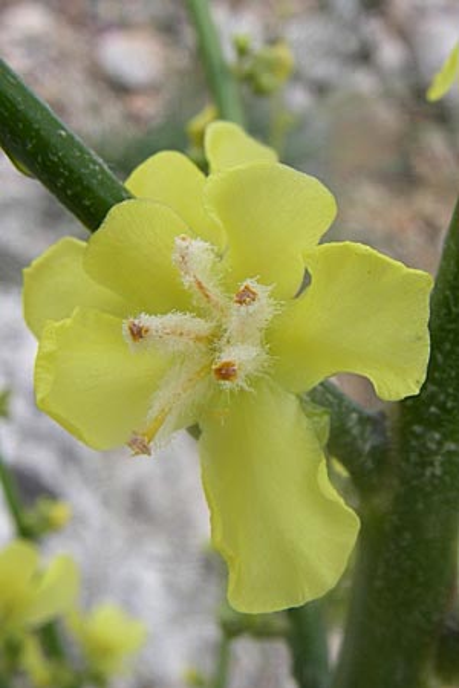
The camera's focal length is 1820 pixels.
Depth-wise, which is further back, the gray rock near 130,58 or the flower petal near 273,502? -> the gray rock
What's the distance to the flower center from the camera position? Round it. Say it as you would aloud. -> twelve centimetres
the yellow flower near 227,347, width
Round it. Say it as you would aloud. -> three centimetres
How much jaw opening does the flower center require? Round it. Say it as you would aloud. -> one centimetre
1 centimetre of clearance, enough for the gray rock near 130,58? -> no
